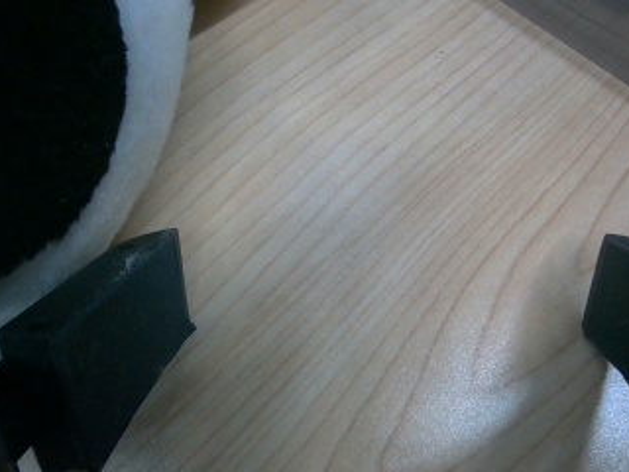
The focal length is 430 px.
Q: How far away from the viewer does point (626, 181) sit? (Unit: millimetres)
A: 107 millimetres.
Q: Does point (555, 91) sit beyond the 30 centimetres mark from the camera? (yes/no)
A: No.
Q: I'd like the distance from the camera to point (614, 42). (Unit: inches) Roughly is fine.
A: 5 inches.
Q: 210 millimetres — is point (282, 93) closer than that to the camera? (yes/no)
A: Yes.
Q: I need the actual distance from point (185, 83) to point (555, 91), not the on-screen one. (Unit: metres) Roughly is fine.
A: 0.11 metres.
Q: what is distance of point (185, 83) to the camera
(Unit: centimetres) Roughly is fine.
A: 13 centimetres.
